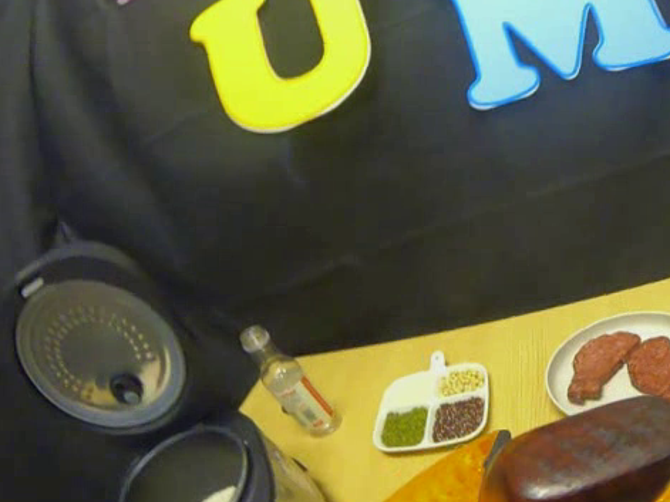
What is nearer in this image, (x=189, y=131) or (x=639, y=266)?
(x=639, y=266)

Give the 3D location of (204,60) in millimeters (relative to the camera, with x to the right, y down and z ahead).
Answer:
(-282, -377, 763)

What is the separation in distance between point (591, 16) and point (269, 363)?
748mm

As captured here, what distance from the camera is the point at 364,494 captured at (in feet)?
1.60

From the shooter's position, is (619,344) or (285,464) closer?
(285,464)

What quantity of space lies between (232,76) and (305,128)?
186mm

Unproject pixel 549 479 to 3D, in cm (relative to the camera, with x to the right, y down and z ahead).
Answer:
(2.7, 3.8, 5.3)

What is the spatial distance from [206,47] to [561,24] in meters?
0.62

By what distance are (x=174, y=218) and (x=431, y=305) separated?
546 millimetres

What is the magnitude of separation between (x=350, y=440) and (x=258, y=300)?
388 millimetres

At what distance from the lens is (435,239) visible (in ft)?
2.47

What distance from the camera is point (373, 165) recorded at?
0.74 m

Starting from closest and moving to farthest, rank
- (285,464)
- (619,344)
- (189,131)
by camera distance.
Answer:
(285,464) < (619,344) < (189,131)

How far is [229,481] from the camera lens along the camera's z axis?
18.99 inches

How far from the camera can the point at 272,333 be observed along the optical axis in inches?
36.44

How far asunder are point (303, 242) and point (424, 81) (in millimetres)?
370

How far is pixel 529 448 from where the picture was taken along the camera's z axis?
6.0 centimetres

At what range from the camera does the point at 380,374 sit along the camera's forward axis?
0.73 meters

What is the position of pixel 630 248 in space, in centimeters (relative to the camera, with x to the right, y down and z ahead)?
(49.2, -0.6, 65.1)

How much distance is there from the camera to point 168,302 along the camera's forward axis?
38.13 inches

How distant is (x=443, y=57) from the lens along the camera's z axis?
64.5cm

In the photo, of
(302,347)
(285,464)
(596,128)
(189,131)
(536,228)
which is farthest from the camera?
(302,347)
